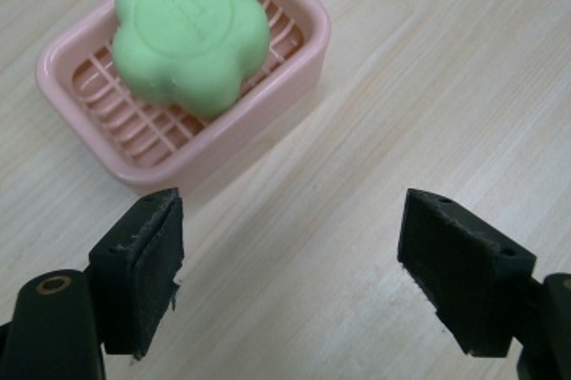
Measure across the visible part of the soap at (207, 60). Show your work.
Real span ≈ 6.1 cm
Opposite edges: (113, 60), (265, 60)
Span in pixels = 265 - 113 = 152 px
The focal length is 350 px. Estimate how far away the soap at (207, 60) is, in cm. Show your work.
Depth = focal length * real span / span in pixels = 350 * 6.1 / 152 = 14.0 cm
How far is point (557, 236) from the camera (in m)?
0.174
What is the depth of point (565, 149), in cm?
18.3
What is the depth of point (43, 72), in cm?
14.8
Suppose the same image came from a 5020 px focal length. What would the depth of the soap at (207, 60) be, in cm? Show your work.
Depth = focal length * real span / span in pixels = 5020 * 6.1 / 152 = 201.5 cm
